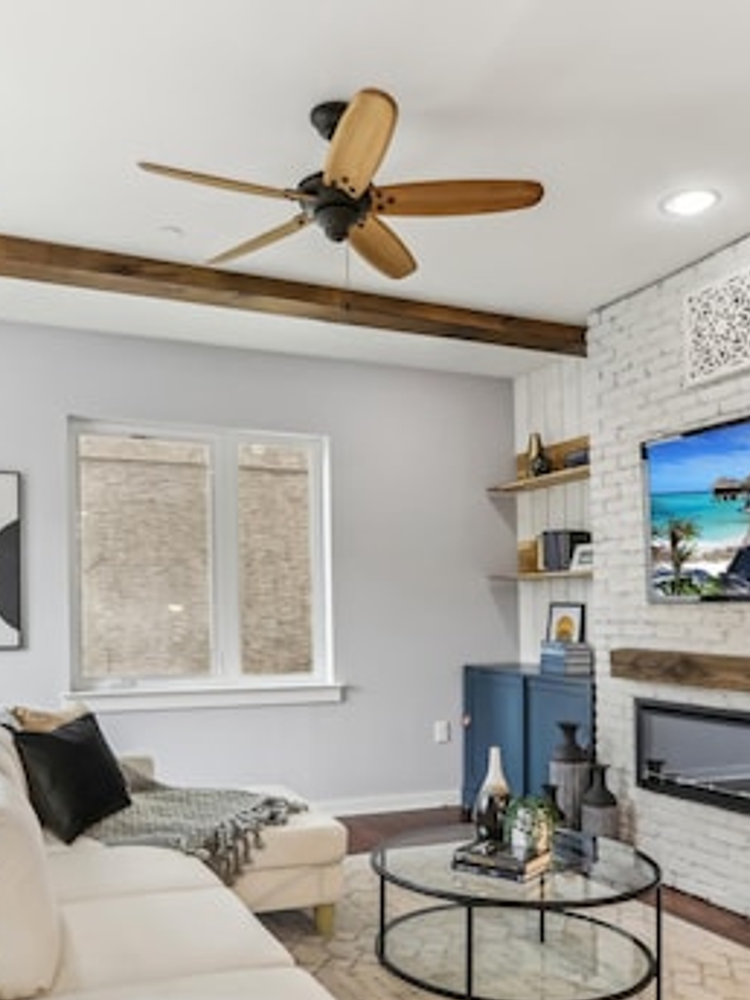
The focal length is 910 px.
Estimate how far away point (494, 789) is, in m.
3.047
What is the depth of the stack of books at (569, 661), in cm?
471.1
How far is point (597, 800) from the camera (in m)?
4.277
